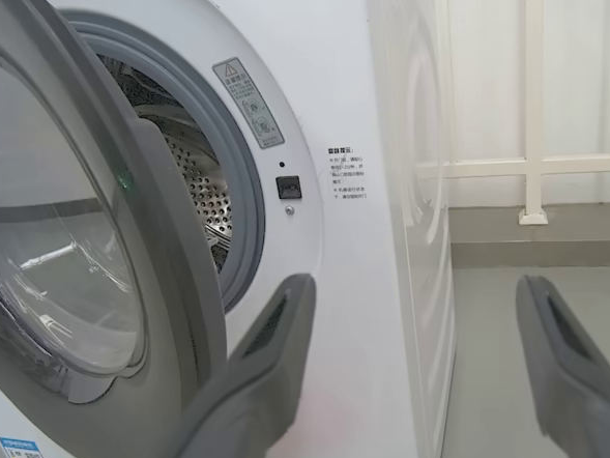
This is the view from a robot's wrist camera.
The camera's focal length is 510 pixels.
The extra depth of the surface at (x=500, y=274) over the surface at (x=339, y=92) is 70.3 centimetres.
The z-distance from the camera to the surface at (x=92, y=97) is 30.2 centimetres.
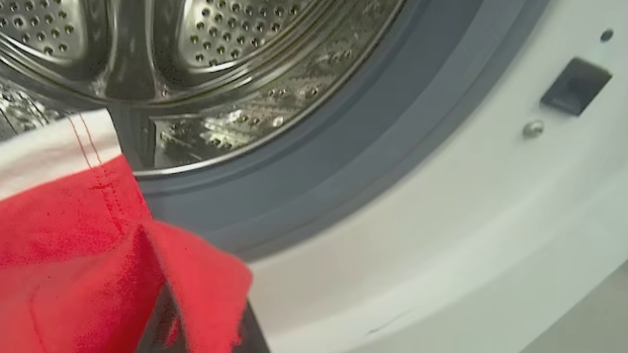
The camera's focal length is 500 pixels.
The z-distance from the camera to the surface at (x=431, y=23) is 22.3 centimetres.
